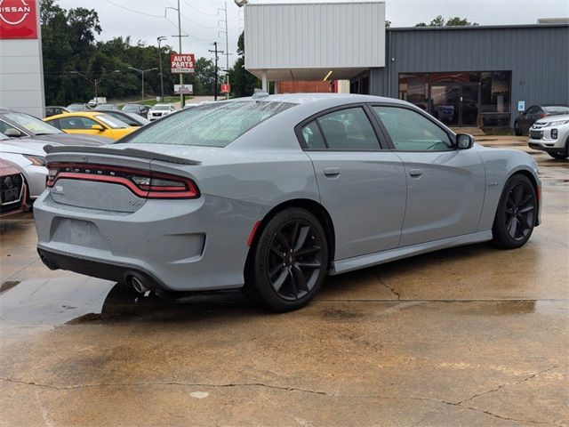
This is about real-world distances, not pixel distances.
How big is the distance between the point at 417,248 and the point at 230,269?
1867 mm

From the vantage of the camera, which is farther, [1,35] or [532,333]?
[1,35]

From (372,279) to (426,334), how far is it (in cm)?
130

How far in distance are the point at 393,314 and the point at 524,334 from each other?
0.85 m

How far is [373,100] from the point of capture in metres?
5.07

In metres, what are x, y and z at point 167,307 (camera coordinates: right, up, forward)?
(-0.86, -0.69, 4.55)

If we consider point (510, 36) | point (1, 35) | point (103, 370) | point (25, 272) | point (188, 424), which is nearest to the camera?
point (188, 424)

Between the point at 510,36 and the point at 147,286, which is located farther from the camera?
the point at 510,36

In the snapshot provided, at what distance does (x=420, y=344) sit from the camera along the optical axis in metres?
3.72

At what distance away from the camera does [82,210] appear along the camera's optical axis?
409cm

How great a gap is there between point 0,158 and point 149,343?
18.3 ft

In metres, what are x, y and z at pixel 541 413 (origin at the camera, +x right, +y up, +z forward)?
(1.20, -0.93, 2.89)

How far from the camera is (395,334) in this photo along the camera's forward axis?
3881 mm

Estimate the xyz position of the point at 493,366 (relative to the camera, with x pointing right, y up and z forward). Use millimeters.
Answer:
(1153, -840, 3408)

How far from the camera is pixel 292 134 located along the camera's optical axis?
4.41 metres

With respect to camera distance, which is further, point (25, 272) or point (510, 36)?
point (510, 36)

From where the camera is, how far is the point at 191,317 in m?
4.32

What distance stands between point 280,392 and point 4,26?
21452 millimetres

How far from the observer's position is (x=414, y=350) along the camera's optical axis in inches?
143

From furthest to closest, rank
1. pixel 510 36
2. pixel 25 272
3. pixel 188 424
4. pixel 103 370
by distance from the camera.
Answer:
1. pixel 510 36
2. pixel 25 272
3. pixel 103 370
4. pixel 188 424

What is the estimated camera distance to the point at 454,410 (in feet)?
9.59

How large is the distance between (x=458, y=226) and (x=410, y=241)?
2.09 feet

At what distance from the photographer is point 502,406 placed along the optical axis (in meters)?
2.95
